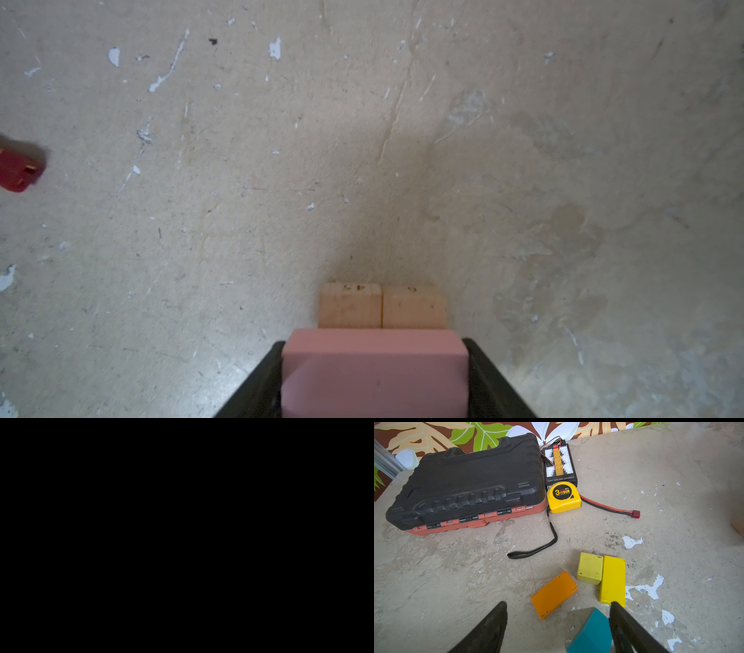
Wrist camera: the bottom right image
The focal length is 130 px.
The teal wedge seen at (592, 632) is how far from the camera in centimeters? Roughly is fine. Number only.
14
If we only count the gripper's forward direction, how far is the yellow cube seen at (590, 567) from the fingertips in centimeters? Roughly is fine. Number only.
7
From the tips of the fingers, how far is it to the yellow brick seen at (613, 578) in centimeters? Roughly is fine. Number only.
10
